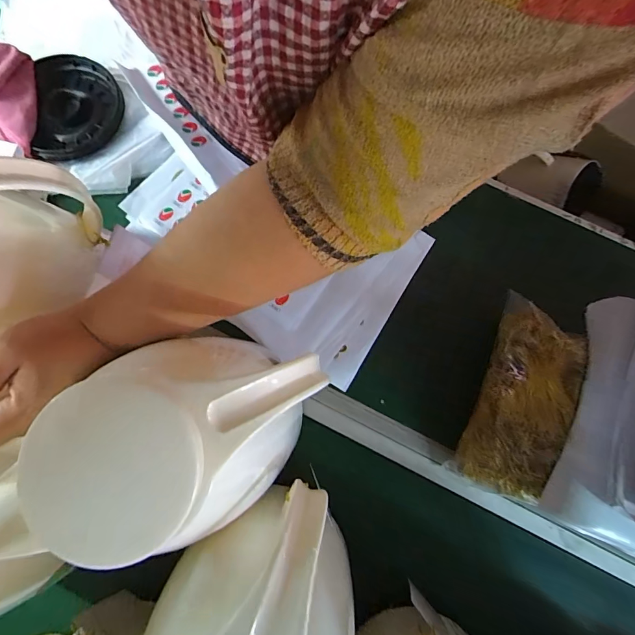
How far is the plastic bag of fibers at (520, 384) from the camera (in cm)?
39.5
